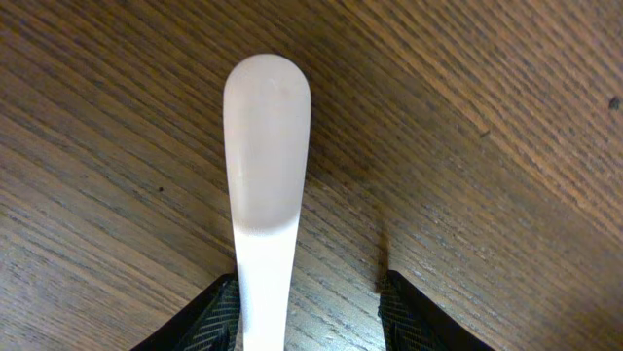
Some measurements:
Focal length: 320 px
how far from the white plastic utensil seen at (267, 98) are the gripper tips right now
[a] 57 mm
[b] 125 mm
[a] 57 mm
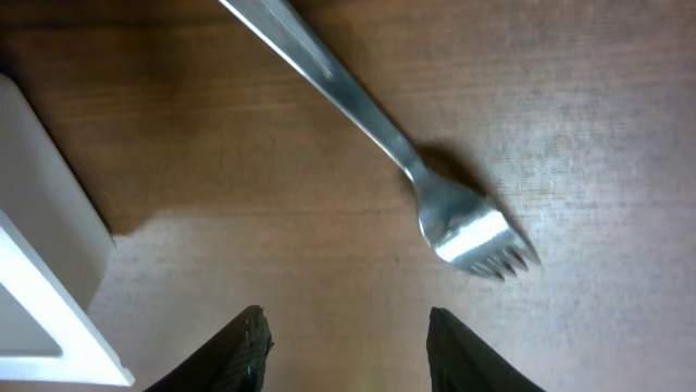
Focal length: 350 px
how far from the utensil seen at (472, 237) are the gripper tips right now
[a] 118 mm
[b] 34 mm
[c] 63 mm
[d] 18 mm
[c] 63 mm
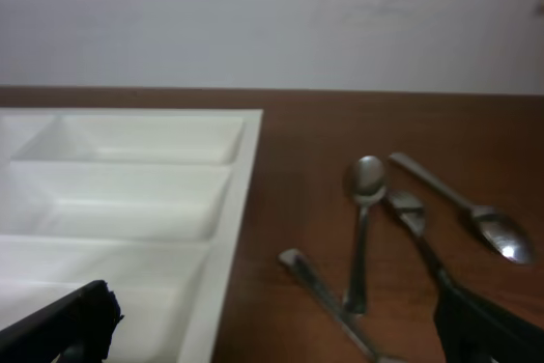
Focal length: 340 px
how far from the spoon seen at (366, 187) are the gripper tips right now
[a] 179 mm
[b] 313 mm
[b] 313 mm
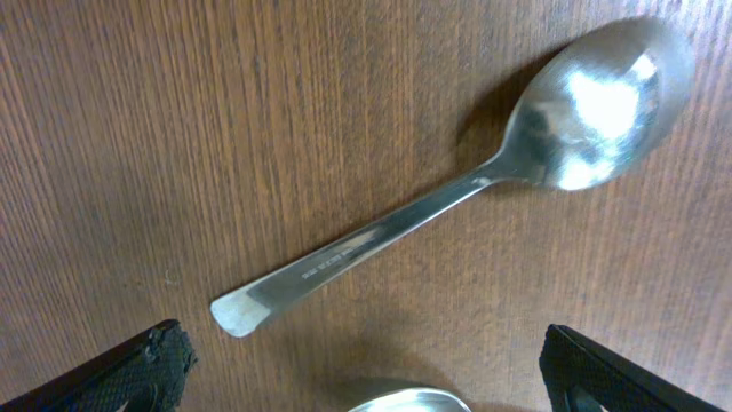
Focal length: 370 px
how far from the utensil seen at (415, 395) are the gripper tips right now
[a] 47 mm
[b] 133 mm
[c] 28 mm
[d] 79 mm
[d] 79 mm
